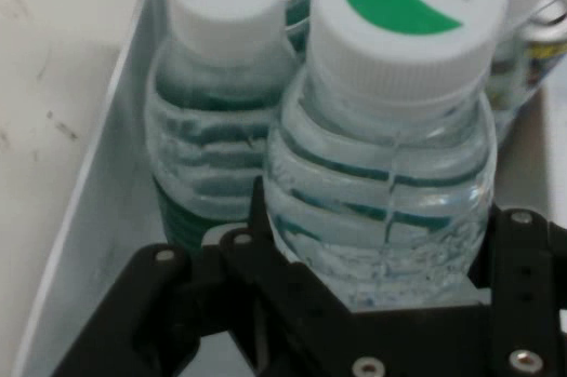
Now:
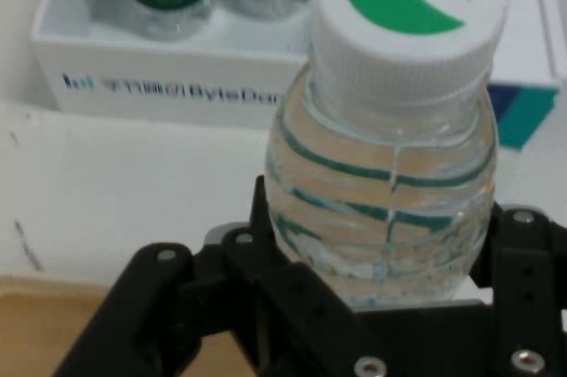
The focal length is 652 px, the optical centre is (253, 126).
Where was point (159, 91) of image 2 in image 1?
out of view
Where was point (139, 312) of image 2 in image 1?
on the gripper
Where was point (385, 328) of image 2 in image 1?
on the gripper
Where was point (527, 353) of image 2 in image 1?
on the gripper
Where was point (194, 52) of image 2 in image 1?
out of view
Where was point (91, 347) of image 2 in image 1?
on the gripper
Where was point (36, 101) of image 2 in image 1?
out of view
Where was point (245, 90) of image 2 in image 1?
out of view
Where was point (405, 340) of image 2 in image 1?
on the gripper
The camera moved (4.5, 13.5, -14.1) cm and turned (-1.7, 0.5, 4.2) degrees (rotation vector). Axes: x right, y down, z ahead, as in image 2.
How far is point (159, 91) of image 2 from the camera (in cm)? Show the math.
Match in image 1: out of view, so can't triangulate
Depth ≈ 39.7 cm
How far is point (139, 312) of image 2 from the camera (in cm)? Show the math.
Match in image 1: it moves with the camera, so can't triangulate
Depth ≈ 12.2 cm
